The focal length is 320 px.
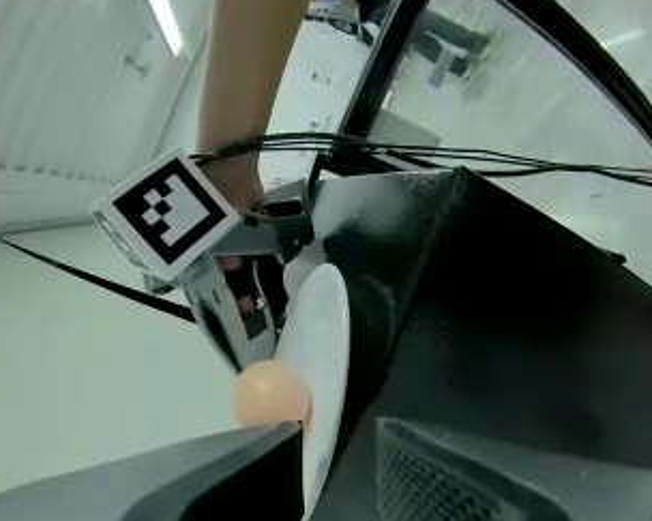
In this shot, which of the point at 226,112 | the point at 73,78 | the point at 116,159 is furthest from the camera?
the point at 116,159

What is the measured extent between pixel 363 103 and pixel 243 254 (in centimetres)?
31.5

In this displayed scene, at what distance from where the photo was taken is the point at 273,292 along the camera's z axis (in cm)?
25.5

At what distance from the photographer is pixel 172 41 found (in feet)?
9.175

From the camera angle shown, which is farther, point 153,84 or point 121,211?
point 153,84

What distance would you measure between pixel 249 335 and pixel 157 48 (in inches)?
169.89

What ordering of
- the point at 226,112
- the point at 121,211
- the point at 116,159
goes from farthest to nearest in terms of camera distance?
the point at 116,159
the point at 226,112
the point at 121,211

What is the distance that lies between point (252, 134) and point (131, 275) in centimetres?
202.4

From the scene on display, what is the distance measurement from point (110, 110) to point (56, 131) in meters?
0.862

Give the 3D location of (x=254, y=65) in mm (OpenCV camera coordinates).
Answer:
(-52, -138, 208)

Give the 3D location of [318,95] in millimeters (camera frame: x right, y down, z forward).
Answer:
(-124, -2304, 4242)

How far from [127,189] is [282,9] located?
160 millimetres

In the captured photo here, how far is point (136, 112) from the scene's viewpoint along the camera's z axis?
345.4 centimetres

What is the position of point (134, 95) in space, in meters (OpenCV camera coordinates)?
(-2.213, -1.883, 3.224)

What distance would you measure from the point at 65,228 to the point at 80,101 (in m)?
1.159

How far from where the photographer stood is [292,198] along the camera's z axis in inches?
10.81

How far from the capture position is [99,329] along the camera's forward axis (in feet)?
3.740

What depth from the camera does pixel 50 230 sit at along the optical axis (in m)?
1.981

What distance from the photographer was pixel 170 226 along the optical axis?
17.7 cm

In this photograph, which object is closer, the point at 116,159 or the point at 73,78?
the point at 73,78

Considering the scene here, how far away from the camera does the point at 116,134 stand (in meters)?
3.238

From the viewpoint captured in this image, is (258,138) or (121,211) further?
(258,138)

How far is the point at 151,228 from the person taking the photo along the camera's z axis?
0.556 feet
